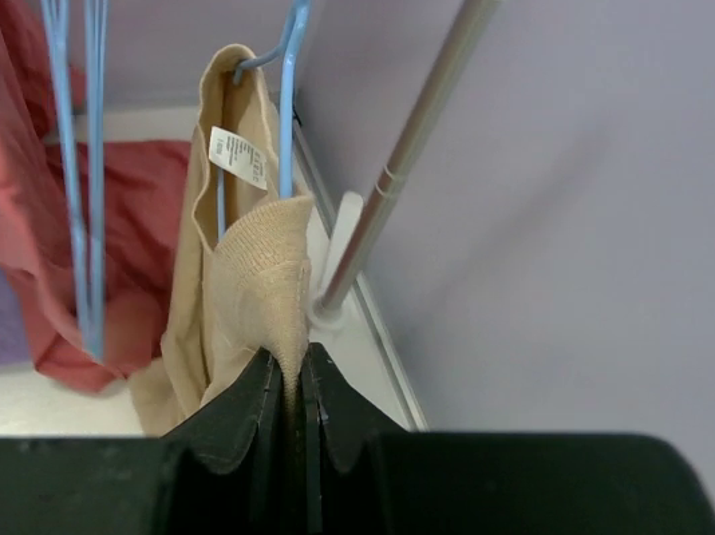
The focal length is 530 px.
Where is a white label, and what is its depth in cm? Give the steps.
Pixel: (234, 154)
Opposite edges: (232, 172), (247, 141)
Size in the image = sqrt((247 - 232)^2 + (172 - 141)^2) = 34 px
Actual size ≈ 1.4 cm
Distance = focal length * actual size / size in the image = 530 * 1.4 / 34 = 21.8 cm
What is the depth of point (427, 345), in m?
0.634
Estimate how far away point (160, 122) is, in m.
0.742
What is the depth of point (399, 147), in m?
0.397
